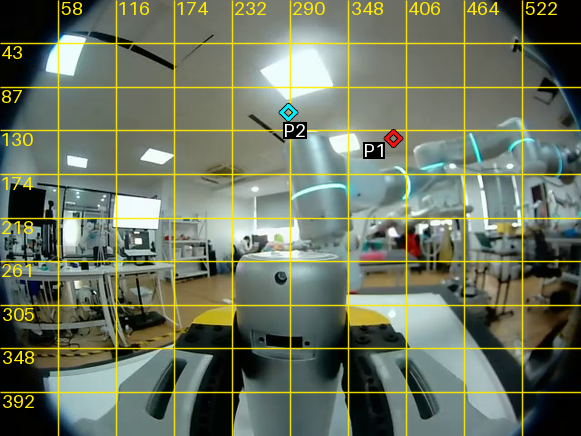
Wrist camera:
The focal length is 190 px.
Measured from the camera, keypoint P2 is 2.29 meters away.
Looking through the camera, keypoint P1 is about 2.86 meters away.
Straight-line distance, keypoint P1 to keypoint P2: 1.92 meters.
